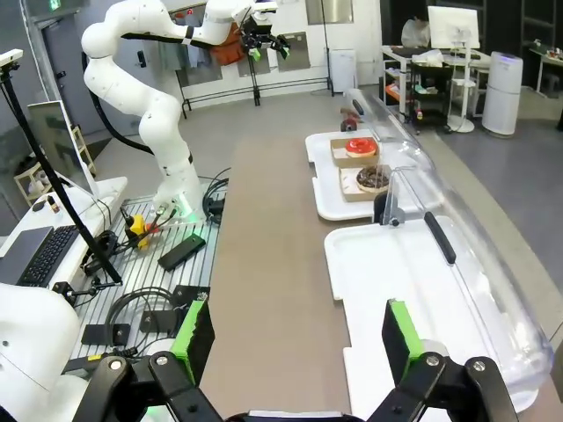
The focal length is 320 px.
distance between the keyboard at 44,255 and the spot at 35,54 ... 394.7 centimeters
the keyboard at 44,255 camera depth ... 88.3 centimeters
the spot at 93,221-the spot at 526,276 closer to camera ... the spot at 93,221
3D distance between the spot at 358,391 and the spot at 332,367 ... 6.7 centimeters
camera range to the spot at 332,367 ... 46.8 centimeters
the spot at 358,391 observed depth ... 41.0 centimeters
the spot at 460,260 or the spot at 35,54 nearer camera ... the spot at 460,260
camera depth of the spot at 78,256 ... 88.4 centimeters
